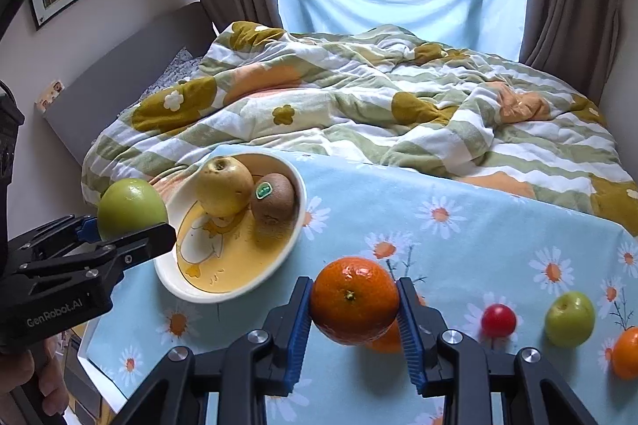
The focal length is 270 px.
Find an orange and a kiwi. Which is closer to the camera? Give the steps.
Orange: pixel (355, 301), depth: about 9.5 cm
Kiwi: pixel (274, 194), depth: about 27.0 cm
Depths: 9.5 < 27.0
Closer to the camera: orange
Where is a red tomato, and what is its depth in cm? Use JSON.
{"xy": [499, 321], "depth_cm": 19.4}
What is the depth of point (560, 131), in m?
0.60
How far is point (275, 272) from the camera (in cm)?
26.7
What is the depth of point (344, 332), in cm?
9.7
